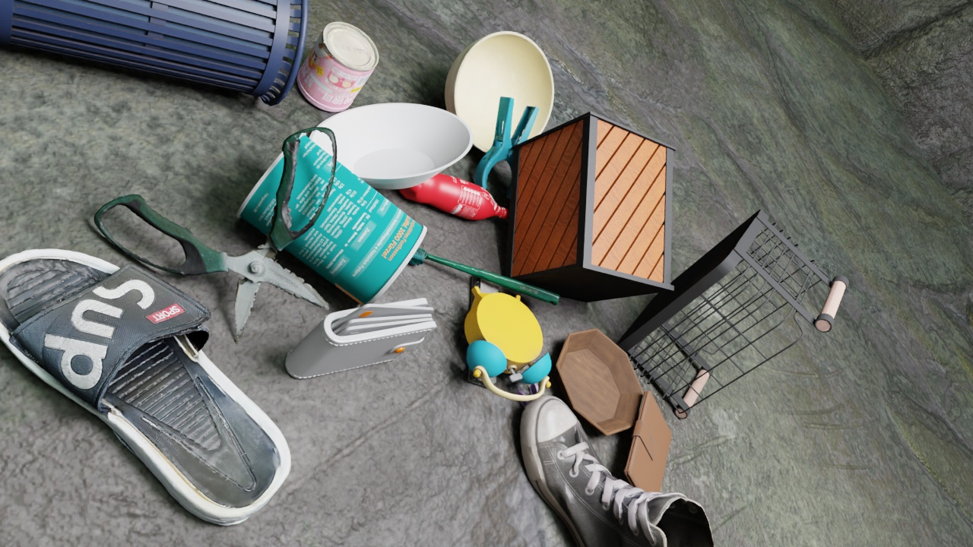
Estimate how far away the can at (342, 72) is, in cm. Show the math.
Edges: (361, 29), (315, 106)
Real span parallel to the image plane ≈ 9.9 cm
Span in pixels = sqrt((361 - 315)^2 + (106 - 29)^2) = 90 px
Focal length ≈ 700 px
Distance from the camera = focal length * real span / span in pixels = 700 * 9.9 / 90 = 77.0 cm
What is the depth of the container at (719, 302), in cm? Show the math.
Edges: (676, 417), (844, 277)
Real span parallel to the image plane ≈ 27.0 cm
Span in pixels = sqrt((844 - 676)^2 + (417 - 277)^2) = 219 px
Distance from the camera = focal length * real span / span in pixels = 700 * 27.0 / 219 = 86.3 cm
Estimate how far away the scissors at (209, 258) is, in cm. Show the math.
Edges: (94, 225), (334, 136)
Real span parallel to the image plane ≈ 21.5 cm
Span in pixels = sqrt((334 - 94)^2 + (225 - 136)^2) = 256 px
Distance from the camera = focal length * real span / span in pixels = 700 * 21.5 / 256 = 58.8 cm
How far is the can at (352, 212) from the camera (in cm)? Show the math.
Edges: (267, 169), (403, 269)
Real span parallel to the image plane ≈ 15.9 cm
Span in pixels = sqrt((403 - 267)^2 + (269 - 169)^2) = 169 px
Distance from the camera = focal length * real span / span in pixels = 700 * 15.9 / 169 = 65.9 cm
